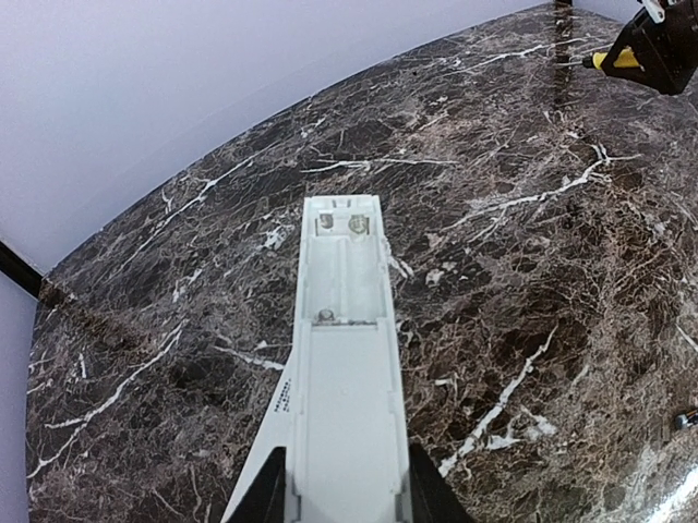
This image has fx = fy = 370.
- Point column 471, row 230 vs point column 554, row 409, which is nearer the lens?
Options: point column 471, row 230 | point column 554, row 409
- point column 554, row 409
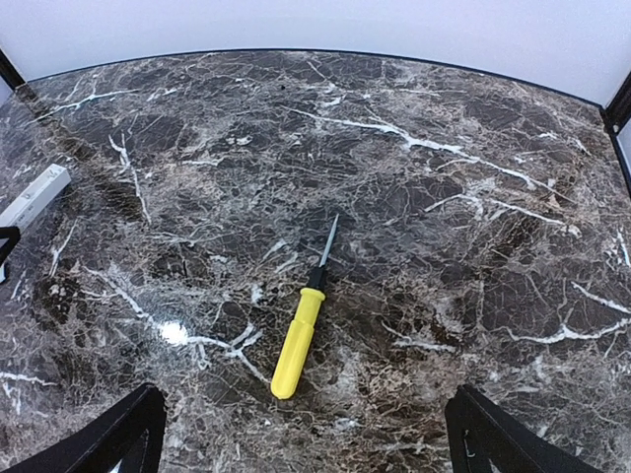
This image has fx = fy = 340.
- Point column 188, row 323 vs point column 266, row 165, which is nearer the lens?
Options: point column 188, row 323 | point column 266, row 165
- point column 188, row 323
